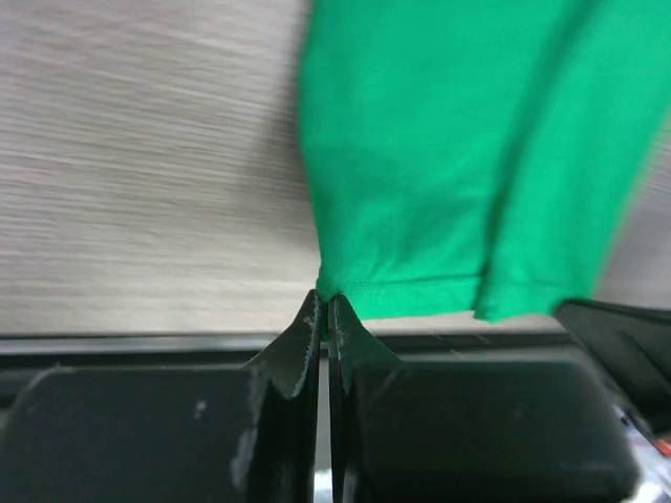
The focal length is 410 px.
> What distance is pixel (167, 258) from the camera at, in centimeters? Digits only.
16.3
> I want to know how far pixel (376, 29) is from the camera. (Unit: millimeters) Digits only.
146
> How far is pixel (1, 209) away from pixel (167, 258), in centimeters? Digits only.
5.4
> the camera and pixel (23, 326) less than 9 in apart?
Yes
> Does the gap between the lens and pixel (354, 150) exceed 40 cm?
No
